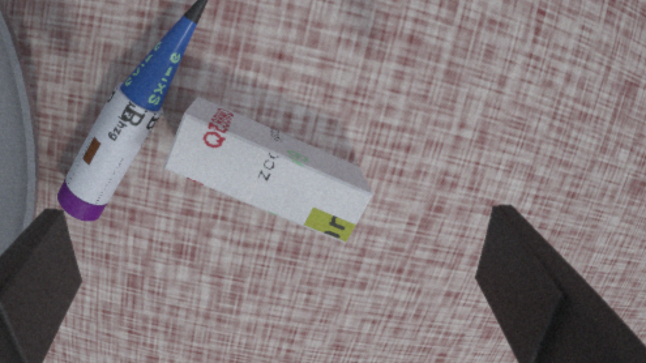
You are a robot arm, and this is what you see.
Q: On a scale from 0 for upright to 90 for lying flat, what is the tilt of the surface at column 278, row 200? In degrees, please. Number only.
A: 90
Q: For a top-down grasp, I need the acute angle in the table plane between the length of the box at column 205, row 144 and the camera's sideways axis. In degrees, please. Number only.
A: 26
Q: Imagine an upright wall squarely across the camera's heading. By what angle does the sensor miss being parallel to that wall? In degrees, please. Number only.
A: 68
